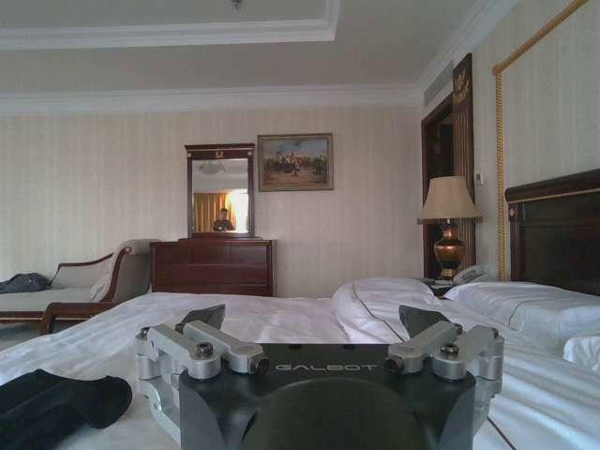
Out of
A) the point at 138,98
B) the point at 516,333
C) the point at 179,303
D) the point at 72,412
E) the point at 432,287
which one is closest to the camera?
the point at 72,412

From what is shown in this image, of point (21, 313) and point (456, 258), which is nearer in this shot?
point (456, 258)

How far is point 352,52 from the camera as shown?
124.55 inches

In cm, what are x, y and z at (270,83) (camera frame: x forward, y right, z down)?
(378.3, -26.3, -148.6)

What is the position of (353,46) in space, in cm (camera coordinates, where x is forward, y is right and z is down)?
(305.5, 48.5, -151.8)

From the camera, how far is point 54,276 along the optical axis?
387.3 cm

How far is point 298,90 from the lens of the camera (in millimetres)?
3898

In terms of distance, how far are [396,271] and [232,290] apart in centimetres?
170.9

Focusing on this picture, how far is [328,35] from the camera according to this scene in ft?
9.561

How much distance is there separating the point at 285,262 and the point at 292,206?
1.974 feet

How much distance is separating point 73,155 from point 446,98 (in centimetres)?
381.2

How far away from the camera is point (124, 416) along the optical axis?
27.39 inches

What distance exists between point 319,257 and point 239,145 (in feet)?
4.719

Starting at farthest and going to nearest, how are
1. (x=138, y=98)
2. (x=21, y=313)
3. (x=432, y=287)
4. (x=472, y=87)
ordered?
(x=138, y=98), (x=21, y=313), (x=472, y=87), (x=432, y=287)

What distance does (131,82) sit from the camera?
12.141 ft

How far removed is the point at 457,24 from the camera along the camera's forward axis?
276.2cm

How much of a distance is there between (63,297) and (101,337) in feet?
8.561

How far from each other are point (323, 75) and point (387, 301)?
9.557 ft

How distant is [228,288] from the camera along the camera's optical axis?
3447 mm

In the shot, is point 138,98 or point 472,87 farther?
point 138,98

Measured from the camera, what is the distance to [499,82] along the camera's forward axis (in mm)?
2310

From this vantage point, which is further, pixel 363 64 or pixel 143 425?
pixel 363 64

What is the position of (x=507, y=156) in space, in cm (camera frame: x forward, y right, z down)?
(222.4, 129.1, -43.7)
